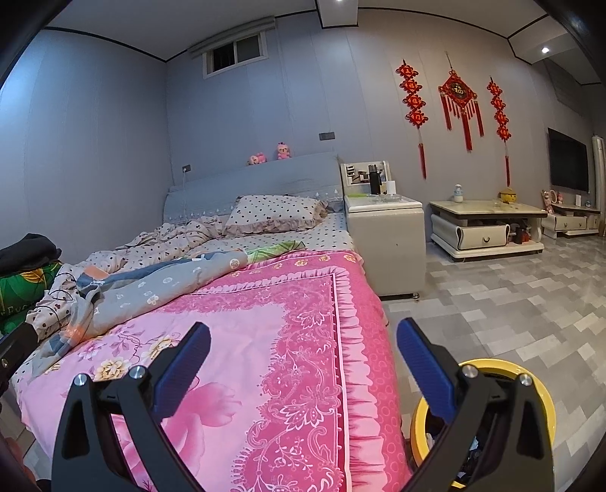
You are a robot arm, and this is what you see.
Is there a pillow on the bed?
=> Yes, there is.
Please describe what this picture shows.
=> The picture shows a bedroom with a bed covered in pink and patterned bedding, pale furniture along the wall, red hanging decorations, a dark screen, and two dark gripper arms in the foreground.
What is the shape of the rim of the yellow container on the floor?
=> The rim of the yellow container is round.
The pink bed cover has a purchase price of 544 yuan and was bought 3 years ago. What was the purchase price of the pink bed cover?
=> The purchase price of the pink bed cover was 544 yuan.
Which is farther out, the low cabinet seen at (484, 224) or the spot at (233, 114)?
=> spot at (233, 114)
